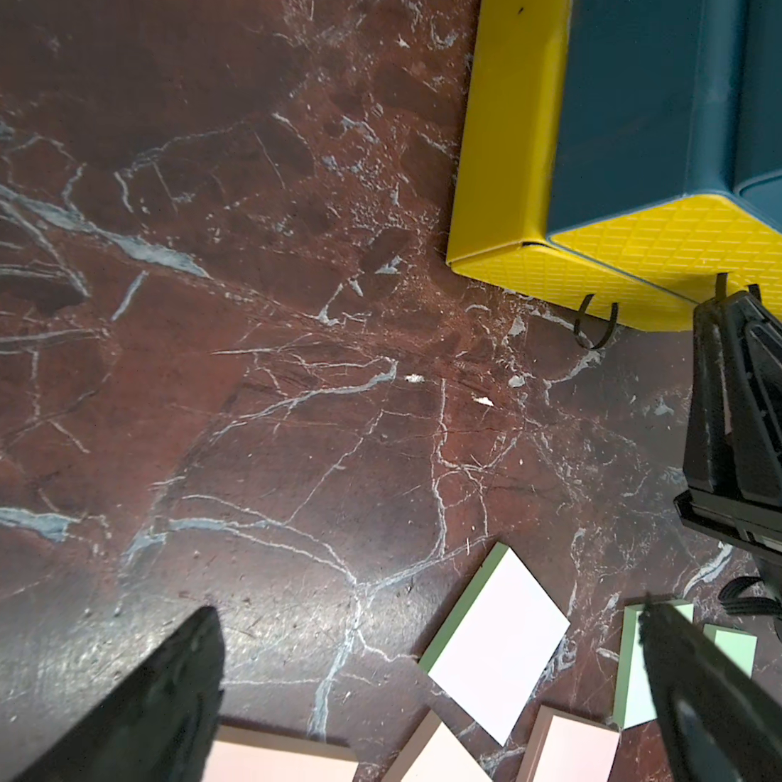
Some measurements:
the green sticky note @ (635, 709) offset from gripper (L/R)	149 mm right
vertical error from the gripper axis to the green sticky note @ (635, 709), wrist view	288 mm down
gripper advance to level with the green sticky note @ (635, 709)	140 mm
